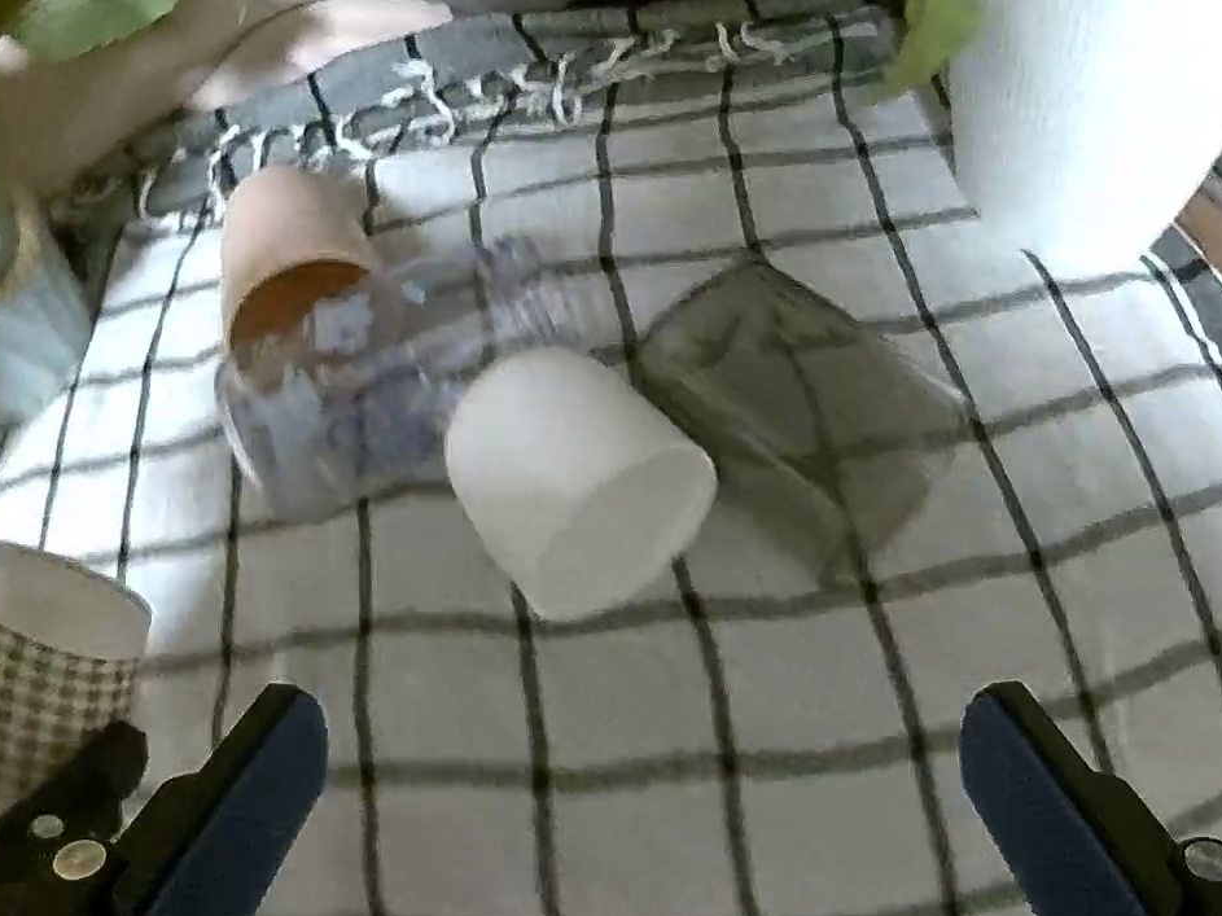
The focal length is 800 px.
Listing them right to left as the camera sees them, which should I name first, the tan cup located at (293, 239) or the white potted plant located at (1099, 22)?

the white potted plant

After the wrist spins the camera 180 degrees about its viewing axis, where does the tan cup located at (293, 239) appear, right or left?

right

To drag the white potted plant away from the white cup located at (581, 490), should I pull it rightward in the picture?

yes

